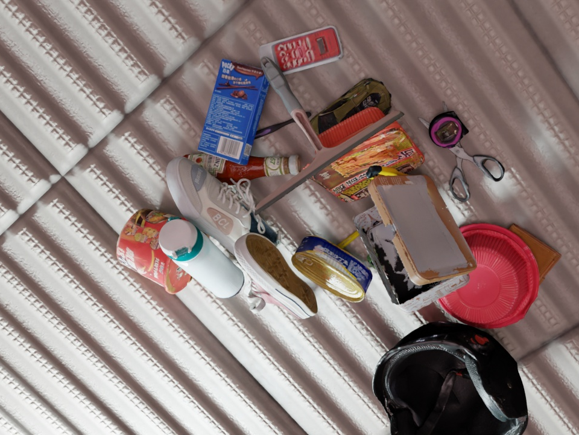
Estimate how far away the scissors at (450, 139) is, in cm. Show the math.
Edge pixels: (443, 102), (495, 181)
Physical span across the view ≈ 16.1 cm
Span in pixels = sqrt((495 - 443)^2 + (181 - 102)^2) = 95 px
Focal length ≈ 550 px
Distance = focal length * physical span / span in pixels = 550 * 16.1 / 95 = 93.2 cm
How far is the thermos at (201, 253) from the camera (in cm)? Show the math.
Edge pixels: (163, 224), (239, 292)
Physical span across the view ≈ 17.1 cm
Span in pixels = sqrt((239 - 163)^2 + (292 - 224)^2) = 102 px
Distance = focal length * physical span / span in pixels = 550 * 17.1 / 102 = 92.2 cm
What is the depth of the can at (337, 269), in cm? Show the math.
Edge pixels: (297, 247), (366, 289)
Physical span across the view ≈ 14.5 cm
Span in pixels = sqrt((366 - 297)^2 + (289 - 247)^2) = 81 px
Distance = focal length * physical span / span in pixels = 550 * 14.5 / 81 = 98.5 cm
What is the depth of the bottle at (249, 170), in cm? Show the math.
Edge pixels: (184, 156), (299, 159)
Physical span across the view ≈ 19.8 cm
Span in pixels = sqrt((299 - 184)^2 + (159 - 156)^2) = 115 px
Distance = focal length * physical span / span in pixels = 550 * 19.8 / 115 = 94.7 cm
